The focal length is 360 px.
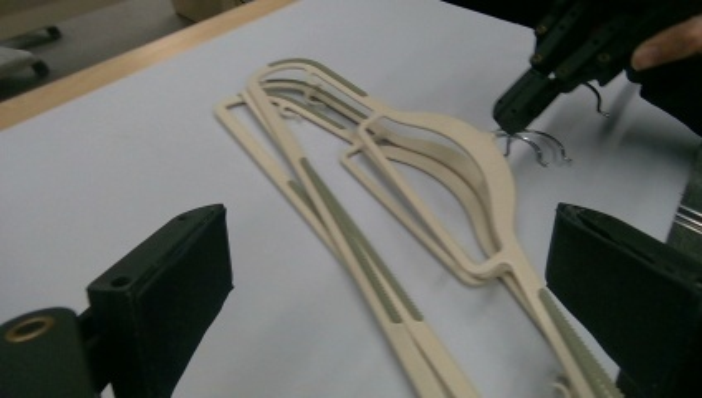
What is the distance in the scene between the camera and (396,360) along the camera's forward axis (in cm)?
20.3

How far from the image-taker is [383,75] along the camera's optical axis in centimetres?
39.1

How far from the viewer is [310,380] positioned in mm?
196

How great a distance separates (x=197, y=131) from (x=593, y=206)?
0.34 m

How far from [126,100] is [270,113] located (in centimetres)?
15.5

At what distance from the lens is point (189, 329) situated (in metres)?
0.07

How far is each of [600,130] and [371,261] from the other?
0.836ft

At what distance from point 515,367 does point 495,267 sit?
0.198 feet

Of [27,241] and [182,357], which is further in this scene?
[27,241]

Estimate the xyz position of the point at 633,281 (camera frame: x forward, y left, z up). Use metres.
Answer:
(0.069, -0.055, -0.016)

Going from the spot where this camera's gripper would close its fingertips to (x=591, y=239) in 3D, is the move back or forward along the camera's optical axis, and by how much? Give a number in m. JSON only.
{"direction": "back", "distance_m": 0.035}

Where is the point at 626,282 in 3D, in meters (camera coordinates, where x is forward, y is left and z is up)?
(0.071, -0.055, -0.017)

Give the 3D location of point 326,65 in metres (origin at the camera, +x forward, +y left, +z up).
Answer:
(0.405, 0.028, 0.151)

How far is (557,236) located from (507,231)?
6.42 inches

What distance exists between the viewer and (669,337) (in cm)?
6.3

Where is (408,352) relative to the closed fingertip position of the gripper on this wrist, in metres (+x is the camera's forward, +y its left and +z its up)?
(0.092, -0.023, -0.080)

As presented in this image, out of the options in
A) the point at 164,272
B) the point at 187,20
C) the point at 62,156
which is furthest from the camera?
the point at 187,20

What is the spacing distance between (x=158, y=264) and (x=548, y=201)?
0.28 m

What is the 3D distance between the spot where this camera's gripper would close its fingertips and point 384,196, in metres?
0.17

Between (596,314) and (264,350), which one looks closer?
(596,314)

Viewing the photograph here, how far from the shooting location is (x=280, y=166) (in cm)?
30.2

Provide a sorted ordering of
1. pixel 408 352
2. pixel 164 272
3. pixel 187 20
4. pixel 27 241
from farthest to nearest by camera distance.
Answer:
pixel 187 20 → pixel 27 241 → pixel 408 352 → pixel 164 272

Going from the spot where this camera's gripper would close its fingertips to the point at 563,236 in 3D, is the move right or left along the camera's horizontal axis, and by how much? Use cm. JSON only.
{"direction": "right", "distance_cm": 4.2}

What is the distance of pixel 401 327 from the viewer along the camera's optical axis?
214mm

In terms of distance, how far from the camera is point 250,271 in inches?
9.42

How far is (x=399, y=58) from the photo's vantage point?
413 mm

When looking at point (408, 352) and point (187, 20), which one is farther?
point (187, 20)
